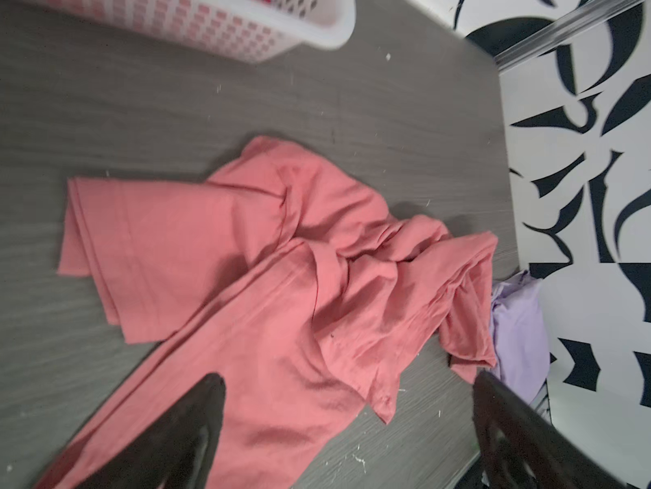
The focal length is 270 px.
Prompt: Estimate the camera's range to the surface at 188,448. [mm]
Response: Roughly 83 mm from the viewpoint.

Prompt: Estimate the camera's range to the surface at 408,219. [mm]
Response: Roughly 382 mm from the viewpoint.

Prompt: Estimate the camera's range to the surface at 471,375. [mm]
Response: Roughly 427 mm from the viewpoint.

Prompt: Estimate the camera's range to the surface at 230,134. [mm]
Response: Roughly 261 mm from the viewpoint.

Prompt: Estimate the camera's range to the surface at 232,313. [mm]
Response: Roughly 239 mm from the viewpoint.

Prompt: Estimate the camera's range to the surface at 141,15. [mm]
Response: Roughly 194 mm from the viewpoint.

